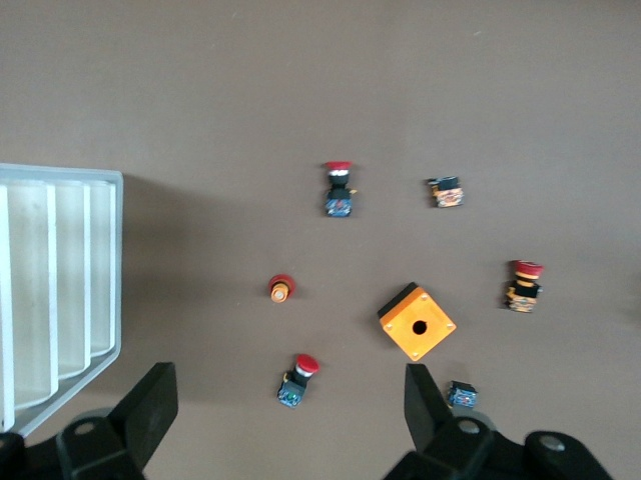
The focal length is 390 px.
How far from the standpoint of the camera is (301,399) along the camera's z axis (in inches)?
24.71

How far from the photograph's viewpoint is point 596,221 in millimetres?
590

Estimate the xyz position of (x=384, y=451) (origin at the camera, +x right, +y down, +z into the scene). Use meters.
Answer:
(0.102, 0.347, 0.646)

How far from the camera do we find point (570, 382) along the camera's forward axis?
0.632m

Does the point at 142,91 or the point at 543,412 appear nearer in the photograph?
the point at 142,91

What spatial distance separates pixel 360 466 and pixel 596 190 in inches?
22.85

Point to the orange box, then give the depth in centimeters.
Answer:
[416,321], 54.6 centimeters

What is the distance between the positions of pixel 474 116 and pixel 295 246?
1.062 ft

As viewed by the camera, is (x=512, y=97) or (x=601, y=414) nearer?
(x=512, y=97)

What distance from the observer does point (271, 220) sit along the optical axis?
581 millimetres

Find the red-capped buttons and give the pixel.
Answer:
[338, 188]

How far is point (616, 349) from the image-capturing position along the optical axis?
62.4 cm

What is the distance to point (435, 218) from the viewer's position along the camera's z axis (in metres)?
0.585

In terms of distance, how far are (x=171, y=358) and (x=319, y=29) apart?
1.778ft

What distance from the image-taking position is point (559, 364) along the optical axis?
0.627 metres

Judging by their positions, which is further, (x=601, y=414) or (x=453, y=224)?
(x=601, y=414)

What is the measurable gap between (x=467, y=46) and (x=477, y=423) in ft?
1.883

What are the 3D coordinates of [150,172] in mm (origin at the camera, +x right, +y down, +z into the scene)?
(-253, -106, 567)

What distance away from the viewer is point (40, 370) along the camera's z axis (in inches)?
17.17
